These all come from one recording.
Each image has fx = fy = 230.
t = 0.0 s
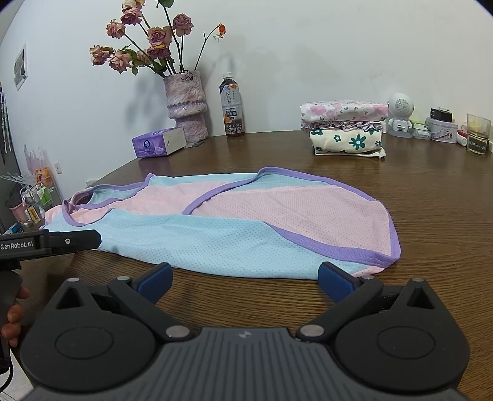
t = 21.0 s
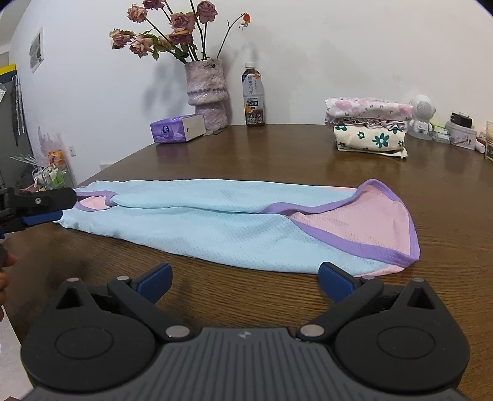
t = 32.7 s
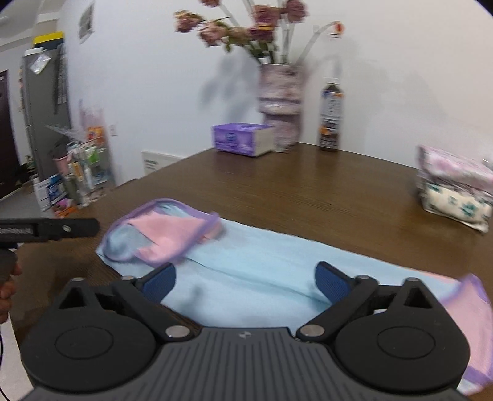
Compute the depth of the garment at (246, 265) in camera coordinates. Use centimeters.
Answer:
22.2 centimetres
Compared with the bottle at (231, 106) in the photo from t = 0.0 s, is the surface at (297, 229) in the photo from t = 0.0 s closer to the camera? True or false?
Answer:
True
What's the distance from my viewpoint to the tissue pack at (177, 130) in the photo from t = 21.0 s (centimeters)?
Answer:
58.9 centimetres
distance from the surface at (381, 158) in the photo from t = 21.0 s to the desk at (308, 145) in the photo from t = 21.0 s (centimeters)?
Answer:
15.8 centimetres
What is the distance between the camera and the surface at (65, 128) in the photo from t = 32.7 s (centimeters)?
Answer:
183.9 centimetres
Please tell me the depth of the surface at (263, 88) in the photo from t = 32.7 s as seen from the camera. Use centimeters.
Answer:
58.0 centimetres
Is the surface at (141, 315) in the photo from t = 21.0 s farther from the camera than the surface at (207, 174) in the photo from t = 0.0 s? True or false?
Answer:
False
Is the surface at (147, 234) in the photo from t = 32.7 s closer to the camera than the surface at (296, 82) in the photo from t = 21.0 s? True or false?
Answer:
True
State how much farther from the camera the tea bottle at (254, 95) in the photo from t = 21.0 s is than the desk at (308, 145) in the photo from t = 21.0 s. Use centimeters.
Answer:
18.1 centimetres
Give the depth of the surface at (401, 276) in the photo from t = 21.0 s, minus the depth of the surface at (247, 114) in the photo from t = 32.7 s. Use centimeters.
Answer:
-63.1 centimetres
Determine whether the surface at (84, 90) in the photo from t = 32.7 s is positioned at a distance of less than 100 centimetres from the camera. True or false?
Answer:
False
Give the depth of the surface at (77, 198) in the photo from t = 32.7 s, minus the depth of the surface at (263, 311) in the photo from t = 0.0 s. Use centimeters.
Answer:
171.5 centimetres
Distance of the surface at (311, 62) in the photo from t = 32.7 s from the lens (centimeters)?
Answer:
57.5 centimetres
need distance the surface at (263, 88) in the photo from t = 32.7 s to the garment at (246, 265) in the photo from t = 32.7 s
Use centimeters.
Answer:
53.2 centimetres
